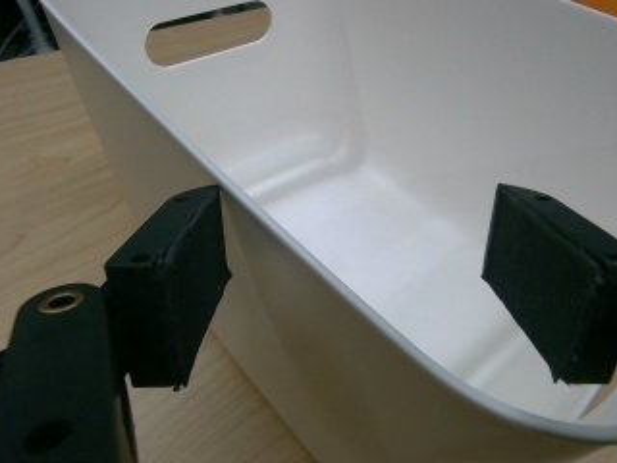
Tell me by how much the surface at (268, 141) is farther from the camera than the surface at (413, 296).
by 6.6 centimetres

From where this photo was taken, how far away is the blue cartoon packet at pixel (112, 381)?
I can't see the blue cartoon packet here.

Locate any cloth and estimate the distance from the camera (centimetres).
This photo doesn't show any cloth.

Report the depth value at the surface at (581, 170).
It's about 22.1 centimetres away.

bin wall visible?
yes

